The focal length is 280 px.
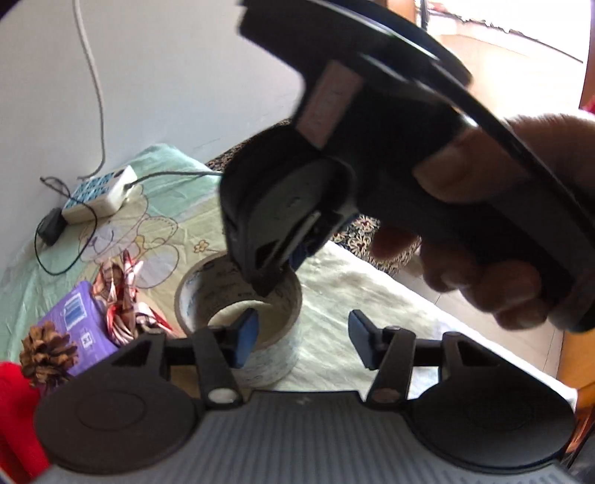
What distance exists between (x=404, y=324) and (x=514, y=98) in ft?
6.706

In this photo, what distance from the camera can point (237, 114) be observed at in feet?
2.116

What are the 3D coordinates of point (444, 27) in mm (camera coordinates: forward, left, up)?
(1282, -951, 1526)

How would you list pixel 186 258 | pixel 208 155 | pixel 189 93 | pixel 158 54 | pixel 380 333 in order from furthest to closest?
1. pixel 208 155
2. pixel 189 93
3. pixel 158 54
4. pixel 186 258
5. pixel 380 333

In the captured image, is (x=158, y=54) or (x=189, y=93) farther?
(x=189, y=93)

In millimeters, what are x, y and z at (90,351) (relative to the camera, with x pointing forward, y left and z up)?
(142, 155, -74)

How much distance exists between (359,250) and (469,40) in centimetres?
200.9

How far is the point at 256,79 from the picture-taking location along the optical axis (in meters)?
0.633

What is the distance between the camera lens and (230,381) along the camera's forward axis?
67 millimetres

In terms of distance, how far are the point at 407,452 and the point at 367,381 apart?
14.8 centimetres

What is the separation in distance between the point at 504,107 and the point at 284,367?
2098mm

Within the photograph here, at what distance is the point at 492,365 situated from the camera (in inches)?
2.69

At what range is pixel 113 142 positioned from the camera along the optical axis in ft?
1.448

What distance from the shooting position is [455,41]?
1.318m

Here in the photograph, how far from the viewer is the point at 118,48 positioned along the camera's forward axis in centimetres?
34.1

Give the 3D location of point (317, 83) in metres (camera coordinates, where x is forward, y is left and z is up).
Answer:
(0.068, -0.003, 0.046)

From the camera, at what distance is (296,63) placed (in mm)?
69

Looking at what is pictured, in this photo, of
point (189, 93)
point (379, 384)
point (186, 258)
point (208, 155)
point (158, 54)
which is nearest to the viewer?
point (379, 384)

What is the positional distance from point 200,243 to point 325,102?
253 millimetres

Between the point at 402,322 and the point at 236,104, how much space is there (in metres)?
0.654

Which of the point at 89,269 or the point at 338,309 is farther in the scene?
the point at 89,269

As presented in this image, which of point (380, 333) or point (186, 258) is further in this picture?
point (186, 258)

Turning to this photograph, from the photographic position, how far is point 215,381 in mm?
66
